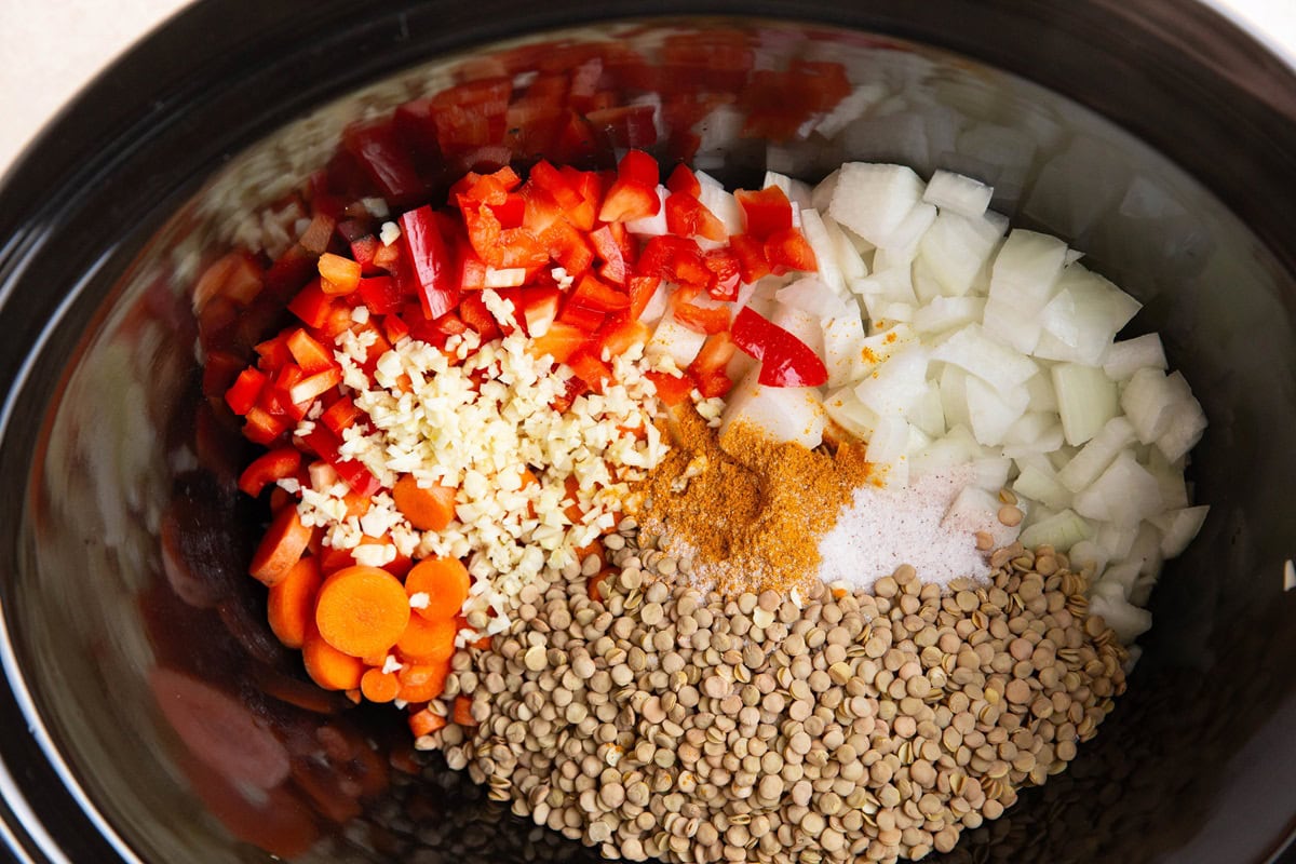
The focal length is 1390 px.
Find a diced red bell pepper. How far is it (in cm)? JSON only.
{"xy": [429, 261], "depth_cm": 32.7}
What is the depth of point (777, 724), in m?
0.327
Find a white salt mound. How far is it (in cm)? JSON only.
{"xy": [902, 534], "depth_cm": 33.7}
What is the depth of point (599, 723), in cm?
33.3
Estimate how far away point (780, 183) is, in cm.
34.2
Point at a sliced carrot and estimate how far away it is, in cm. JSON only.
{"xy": [362, 610], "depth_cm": 33.5}
